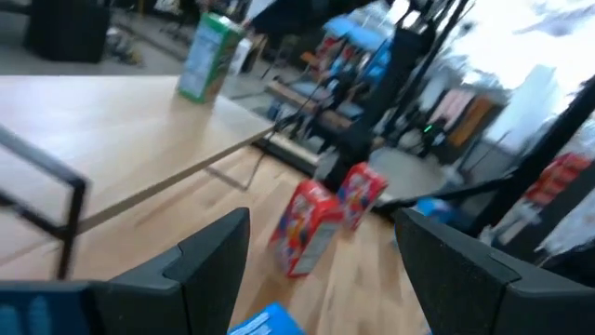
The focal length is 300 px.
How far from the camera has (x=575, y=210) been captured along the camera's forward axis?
3.10 m

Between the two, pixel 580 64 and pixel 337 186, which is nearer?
pixel 337 186

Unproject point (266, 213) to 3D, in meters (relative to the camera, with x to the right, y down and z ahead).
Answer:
(-0.061, 0.081, 0.560)

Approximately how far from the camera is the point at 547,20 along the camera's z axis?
12.164 feet

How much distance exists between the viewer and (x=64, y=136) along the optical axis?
0.25 meters

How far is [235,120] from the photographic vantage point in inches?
18.50

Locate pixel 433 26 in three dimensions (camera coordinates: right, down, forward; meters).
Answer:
(0.274, -0.292, 0.609)

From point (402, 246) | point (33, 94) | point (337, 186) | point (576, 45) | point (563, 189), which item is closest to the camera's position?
point (402, 246)

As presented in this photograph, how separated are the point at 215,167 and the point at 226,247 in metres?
0.56

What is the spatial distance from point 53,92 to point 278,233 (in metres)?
0.32

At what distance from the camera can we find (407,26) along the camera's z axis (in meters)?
0.63

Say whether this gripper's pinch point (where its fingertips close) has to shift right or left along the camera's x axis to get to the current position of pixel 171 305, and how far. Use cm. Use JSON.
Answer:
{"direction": "left", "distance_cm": 3.3}

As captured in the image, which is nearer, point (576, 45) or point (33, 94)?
point (33, 94)

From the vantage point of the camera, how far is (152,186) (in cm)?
24.4

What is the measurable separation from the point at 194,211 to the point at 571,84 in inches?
196.09

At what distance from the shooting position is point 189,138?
0.35 meters

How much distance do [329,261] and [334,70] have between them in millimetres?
1770

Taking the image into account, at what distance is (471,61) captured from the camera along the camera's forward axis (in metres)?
4.05

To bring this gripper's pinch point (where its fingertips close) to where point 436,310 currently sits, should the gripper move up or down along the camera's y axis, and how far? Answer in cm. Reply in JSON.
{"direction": "down", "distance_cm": 1.9}

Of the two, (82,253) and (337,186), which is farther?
(337,186)

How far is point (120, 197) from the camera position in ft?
0.71

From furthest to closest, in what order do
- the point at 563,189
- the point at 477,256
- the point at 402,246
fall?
1. the point at 563,189
2. the point at 402,246
3. the point at 477,256

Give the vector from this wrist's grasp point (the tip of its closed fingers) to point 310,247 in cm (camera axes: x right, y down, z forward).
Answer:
(0.5, 8.7, 30.6)

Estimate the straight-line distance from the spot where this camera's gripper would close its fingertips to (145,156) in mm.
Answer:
226

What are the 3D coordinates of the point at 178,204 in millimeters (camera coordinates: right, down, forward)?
(-190, 54, 473)

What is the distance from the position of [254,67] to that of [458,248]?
5162 millimetres

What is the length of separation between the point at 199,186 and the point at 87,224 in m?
0.35
